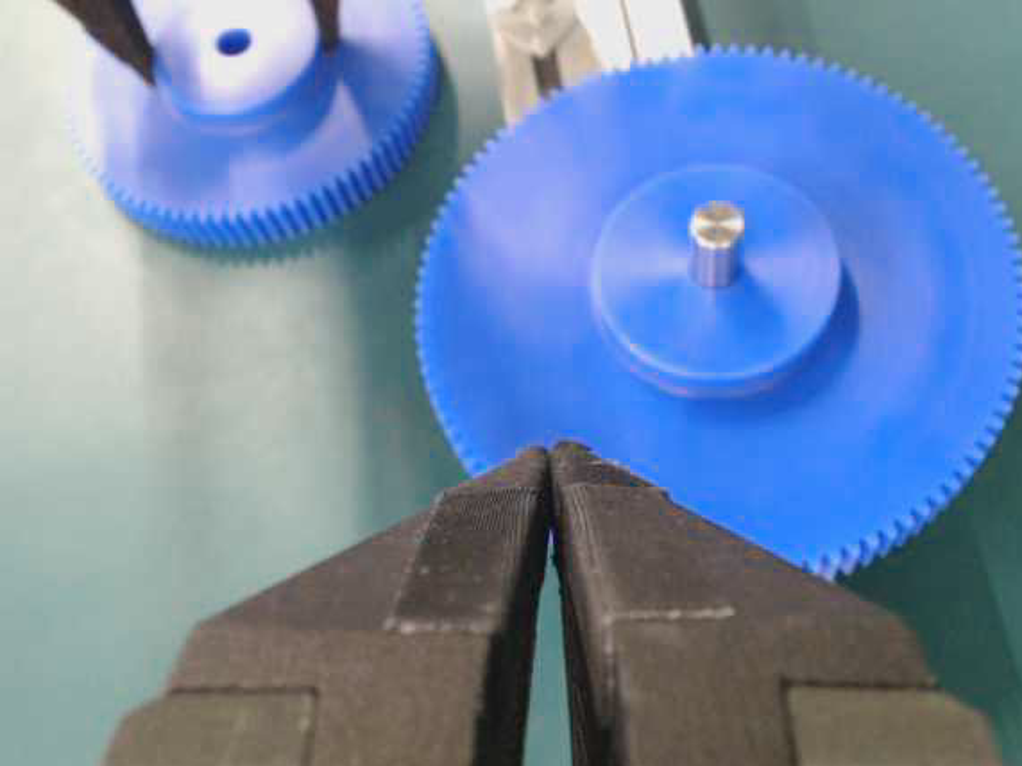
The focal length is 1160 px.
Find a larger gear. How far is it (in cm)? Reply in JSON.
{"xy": [817, 401], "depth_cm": 27.4}
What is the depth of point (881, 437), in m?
0.269
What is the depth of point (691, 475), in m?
0.271
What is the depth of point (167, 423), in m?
0.349
